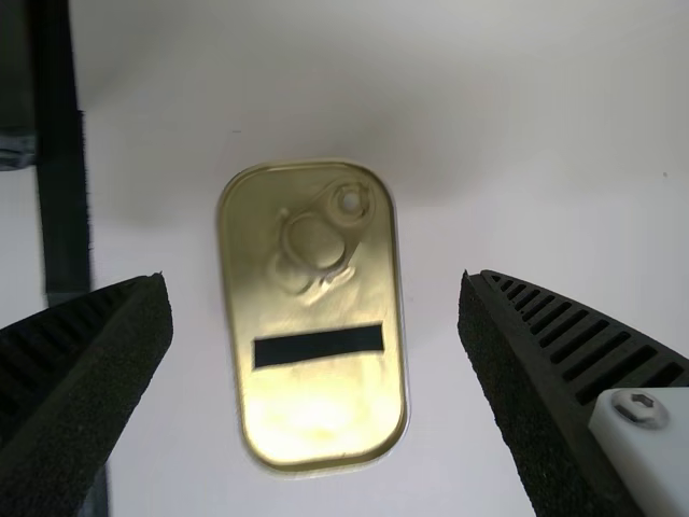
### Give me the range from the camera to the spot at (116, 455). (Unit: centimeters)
The spot at (116, 455) sits about 17.4 centimeters away.

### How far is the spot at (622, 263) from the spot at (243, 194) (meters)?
approx 0.177 meters

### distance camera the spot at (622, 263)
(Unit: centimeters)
It's about 19.9 centimeters away.

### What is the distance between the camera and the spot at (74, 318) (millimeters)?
89 millimeters from the camera.

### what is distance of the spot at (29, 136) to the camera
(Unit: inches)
Roughly 5.9 inches.

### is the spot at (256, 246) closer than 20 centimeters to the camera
Yes

